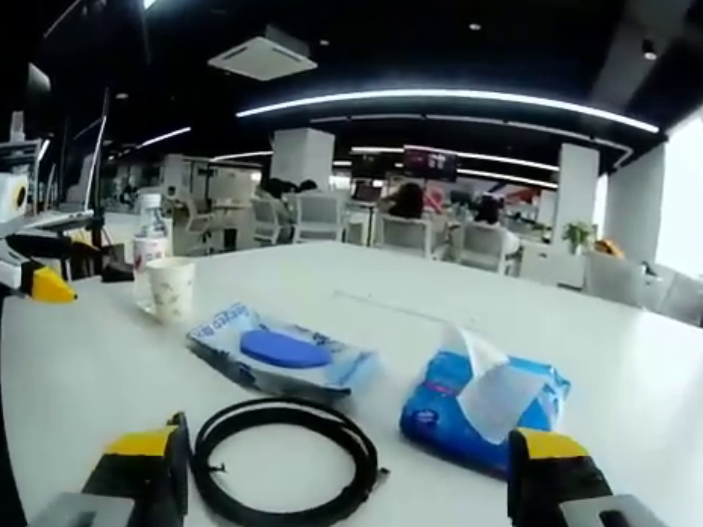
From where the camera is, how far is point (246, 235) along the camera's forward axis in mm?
3922

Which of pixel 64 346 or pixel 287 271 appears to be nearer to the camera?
pixel 64 346

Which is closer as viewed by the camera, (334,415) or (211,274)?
(334,415)

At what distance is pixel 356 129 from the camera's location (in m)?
5.19

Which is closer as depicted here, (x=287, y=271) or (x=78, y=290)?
(x=78, y=290)

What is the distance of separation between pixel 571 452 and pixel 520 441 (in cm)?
2.2

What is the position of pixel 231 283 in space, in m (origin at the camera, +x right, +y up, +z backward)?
(-0.244, -0.039, -0.620)

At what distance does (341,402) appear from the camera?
27.8 centimetres

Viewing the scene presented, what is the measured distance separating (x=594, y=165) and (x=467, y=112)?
7.106ft

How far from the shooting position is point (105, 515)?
0.04m

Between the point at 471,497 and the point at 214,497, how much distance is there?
0.563 ft

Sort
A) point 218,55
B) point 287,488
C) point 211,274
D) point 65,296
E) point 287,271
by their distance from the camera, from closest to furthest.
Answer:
point 287,488 → point 65,296 → point 211,274 → point 287,271 → point 218,55

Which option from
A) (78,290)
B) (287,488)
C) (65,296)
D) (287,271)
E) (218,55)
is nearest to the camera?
(287,488)

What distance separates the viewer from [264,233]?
3.63 metres

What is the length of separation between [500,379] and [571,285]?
3.17m

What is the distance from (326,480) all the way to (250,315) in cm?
27.2

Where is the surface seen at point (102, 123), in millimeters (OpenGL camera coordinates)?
(-655, 399, -606)

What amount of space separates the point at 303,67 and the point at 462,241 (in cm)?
257.8

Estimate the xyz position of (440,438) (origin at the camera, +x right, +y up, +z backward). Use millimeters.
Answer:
(71, -134, -216)

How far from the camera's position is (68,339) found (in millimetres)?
295

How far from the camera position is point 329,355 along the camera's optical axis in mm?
341

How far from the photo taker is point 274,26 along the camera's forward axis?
2.48 meters

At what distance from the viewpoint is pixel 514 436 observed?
3.81 inches
